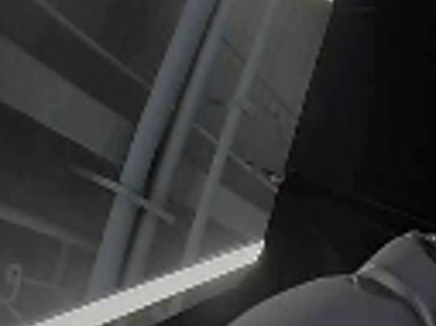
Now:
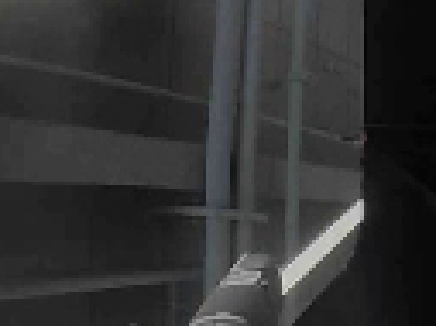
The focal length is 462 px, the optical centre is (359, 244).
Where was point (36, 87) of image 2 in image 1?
out of view
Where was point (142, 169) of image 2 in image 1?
[70, 121]
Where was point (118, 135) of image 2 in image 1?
[57, 78]
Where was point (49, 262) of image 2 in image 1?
out of view
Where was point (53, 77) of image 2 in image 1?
out of view
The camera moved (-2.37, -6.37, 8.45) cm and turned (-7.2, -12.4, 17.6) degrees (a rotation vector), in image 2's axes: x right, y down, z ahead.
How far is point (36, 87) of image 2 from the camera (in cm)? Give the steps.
Match in image 1: out of view, so can't triangulate
Depth by eye ≈ 177.0 cm
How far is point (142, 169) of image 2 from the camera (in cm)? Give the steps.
Match in image 1: (70, 121)
Lens distortion: too large to triangulate
Depth by eye ≈ 215.6 cm
